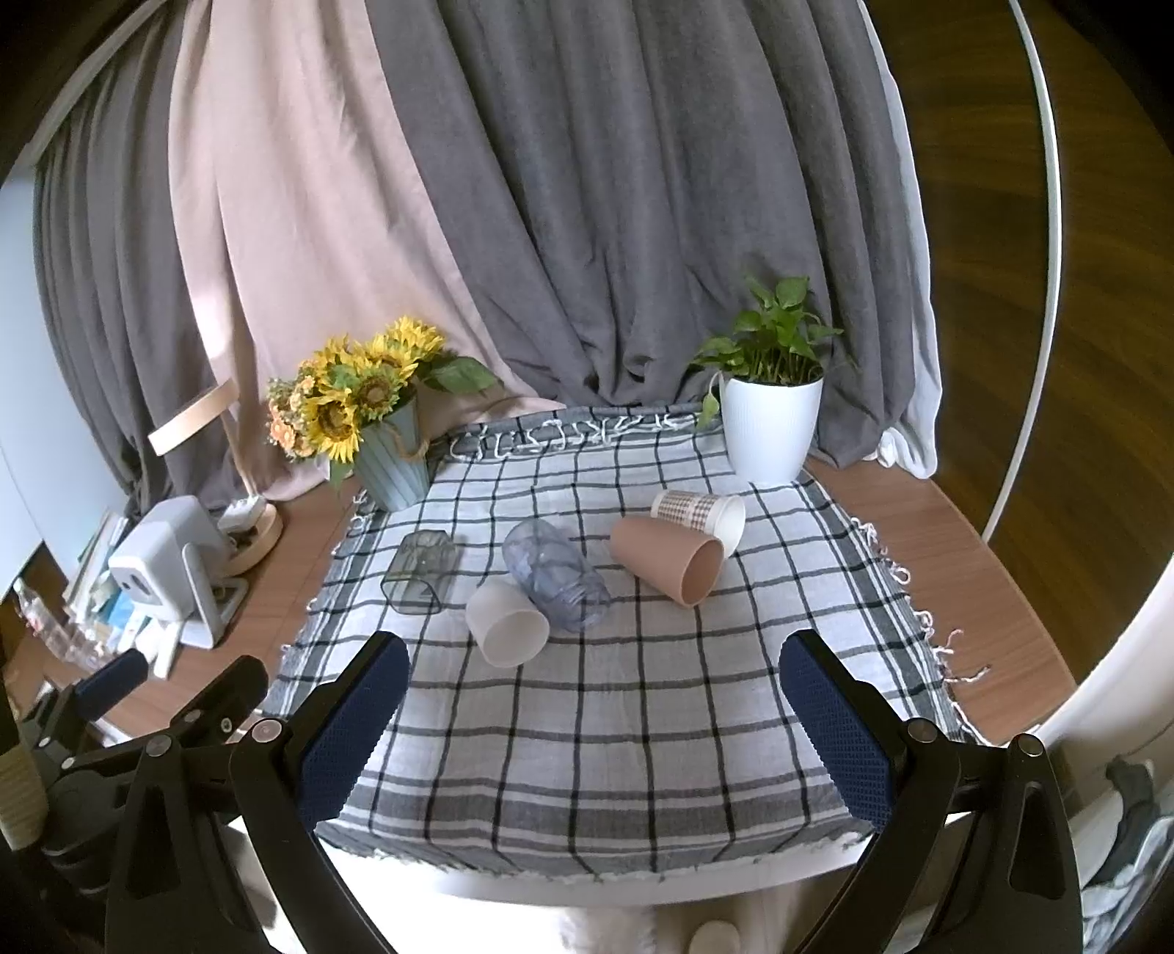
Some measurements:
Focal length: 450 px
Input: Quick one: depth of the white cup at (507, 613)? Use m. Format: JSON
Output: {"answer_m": 0.386}
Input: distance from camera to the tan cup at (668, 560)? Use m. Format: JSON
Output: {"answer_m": 0.428}
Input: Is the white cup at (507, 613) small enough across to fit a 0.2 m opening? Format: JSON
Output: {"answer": true}
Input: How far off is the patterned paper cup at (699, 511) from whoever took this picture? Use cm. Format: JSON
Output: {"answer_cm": 47.4}
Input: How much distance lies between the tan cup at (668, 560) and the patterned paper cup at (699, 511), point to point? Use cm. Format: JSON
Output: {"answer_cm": 7.7}
